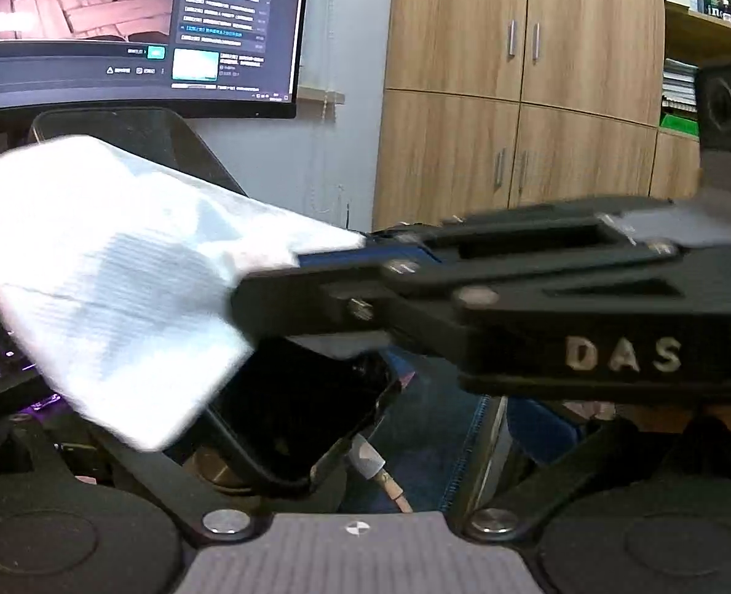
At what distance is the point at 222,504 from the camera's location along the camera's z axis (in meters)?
0.068

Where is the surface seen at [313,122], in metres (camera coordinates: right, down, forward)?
(-0.122, -0.405, 1.013)

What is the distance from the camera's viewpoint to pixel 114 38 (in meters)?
0.329

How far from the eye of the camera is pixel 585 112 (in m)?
1.131

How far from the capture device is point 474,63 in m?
1.201

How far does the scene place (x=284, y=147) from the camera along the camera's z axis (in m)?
0.938

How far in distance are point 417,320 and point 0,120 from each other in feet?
1.230

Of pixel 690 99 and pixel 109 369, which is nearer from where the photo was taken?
pixel 109 369

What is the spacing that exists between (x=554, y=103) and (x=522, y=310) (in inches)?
51.84

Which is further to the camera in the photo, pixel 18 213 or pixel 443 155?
pixel 443 155

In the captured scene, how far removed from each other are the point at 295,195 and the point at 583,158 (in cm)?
82.0

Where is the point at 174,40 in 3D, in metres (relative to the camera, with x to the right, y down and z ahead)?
(-0.194, -0.257, 0.384)

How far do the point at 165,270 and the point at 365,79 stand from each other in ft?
4.104

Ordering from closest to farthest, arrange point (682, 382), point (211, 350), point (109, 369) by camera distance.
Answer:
point (682, 382) < point (109, 369) < point (211, 350)

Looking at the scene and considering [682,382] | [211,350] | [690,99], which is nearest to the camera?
[682,382]

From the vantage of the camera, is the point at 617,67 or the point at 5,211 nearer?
the point at 5,211

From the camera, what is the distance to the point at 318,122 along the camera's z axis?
3.396 feet

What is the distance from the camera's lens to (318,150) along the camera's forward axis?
3.487 feet

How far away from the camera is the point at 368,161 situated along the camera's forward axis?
4.404ft

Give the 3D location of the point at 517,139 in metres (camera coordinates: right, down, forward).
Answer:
(0.445, -0.455, 1.232)

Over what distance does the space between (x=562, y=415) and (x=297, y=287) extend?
0.073m

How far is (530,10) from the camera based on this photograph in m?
1.082

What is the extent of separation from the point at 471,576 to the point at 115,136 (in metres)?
0.166
